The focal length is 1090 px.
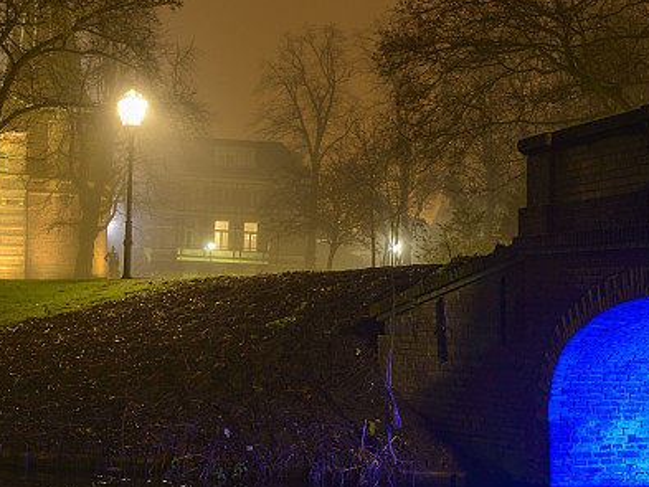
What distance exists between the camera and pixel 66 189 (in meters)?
43.0

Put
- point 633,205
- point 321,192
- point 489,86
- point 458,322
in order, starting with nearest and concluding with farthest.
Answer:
point 633,205, point 458,322, point 489,86, point 321,192

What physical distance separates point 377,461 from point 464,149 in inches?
332

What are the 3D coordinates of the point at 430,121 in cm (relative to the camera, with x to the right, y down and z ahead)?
(201, -232, 2074)

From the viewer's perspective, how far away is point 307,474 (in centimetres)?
1424

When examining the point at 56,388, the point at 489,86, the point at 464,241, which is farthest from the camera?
the point at 464,241

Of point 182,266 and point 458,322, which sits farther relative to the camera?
point 182,266

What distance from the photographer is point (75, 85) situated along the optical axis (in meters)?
39.0

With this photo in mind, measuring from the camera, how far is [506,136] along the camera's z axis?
3561cm

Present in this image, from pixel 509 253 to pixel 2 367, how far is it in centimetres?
929

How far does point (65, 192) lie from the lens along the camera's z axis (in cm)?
4342

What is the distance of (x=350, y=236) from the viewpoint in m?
49.9

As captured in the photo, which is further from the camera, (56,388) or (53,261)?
(53,261)

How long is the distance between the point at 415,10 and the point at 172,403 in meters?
8.99

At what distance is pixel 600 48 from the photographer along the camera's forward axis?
20.2 m

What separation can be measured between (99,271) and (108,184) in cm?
778

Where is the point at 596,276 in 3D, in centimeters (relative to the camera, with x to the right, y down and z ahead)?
(298, 36, 1182)

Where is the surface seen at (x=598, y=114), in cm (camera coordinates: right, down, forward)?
(624, -293, 2463)

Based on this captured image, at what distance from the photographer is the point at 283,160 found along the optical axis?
77298mm

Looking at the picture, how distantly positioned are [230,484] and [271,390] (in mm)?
1940

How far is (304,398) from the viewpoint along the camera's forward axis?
15255 mm

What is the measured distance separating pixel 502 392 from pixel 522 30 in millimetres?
8470
